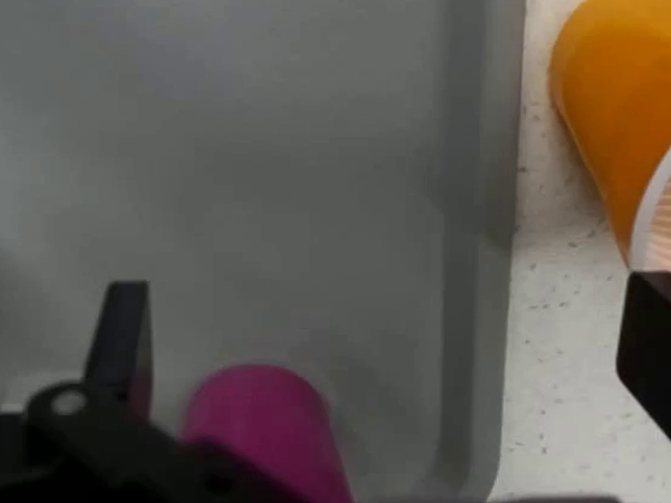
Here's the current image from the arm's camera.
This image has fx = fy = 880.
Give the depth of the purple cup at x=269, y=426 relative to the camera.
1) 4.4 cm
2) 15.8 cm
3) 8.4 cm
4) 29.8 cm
4
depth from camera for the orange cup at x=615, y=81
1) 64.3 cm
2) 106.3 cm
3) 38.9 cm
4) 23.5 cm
4
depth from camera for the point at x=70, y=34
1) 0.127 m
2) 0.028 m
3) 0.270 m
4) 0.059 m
3
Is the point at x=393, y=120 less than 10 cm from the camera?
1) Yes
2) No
2
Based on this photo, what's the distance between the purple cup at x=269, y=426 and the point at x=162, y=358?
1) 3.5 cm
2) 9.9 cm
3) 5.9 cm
3
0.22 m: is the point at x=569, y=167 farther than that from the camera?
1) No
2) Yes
2
